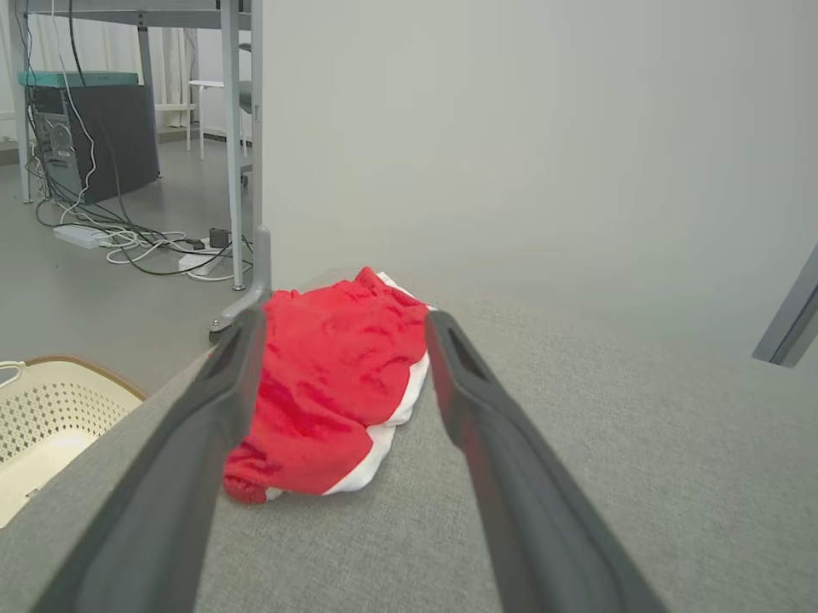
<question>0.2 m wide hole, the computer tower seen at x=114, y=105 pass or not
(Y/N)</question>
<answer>N</answer>
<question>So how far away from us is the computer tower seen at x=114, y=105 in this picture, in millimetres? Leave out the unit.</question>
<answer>1671</answer>
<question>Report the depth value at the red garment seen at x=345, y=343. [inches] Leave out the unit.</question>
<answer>12.4</answer>
